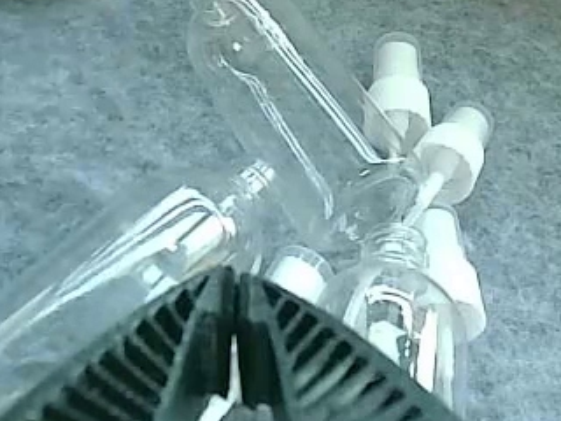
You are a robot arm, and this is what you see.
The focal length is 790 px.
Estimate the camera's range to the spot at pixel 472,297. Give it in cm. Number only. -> 21.9
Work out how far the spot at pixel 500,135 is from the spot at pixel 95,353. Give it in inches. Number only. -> 8.6
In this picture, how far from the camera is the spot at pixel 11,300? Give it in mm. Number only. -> 210
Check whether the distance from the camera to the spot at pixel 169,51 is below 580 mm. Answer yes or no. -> Yes.
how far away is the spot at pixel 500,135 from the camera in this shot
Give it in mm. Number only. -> 290
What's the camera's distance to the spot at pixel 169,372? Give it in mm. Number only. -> 103
